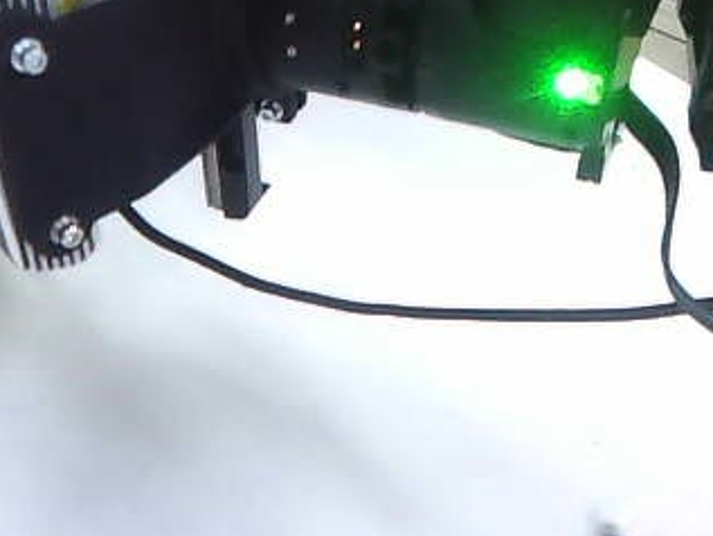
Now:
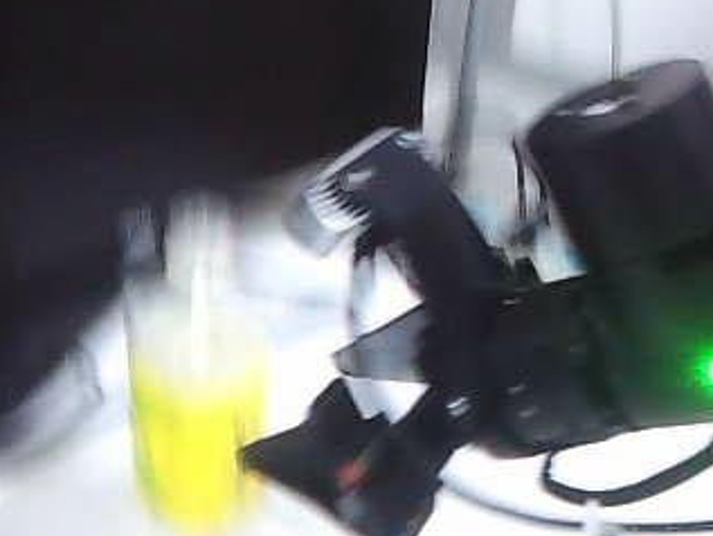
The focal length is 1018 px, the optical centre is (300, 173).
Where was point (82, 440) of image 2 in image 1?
hidden
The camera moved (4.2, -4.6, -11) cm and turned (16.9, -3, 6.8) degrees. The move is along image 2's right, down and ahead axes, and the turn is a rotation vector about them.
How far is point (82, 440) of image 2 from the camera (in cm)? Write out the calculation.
Match in image 1: hidden, so can't triangulate
Estimated depth ≈ 58.1 cm
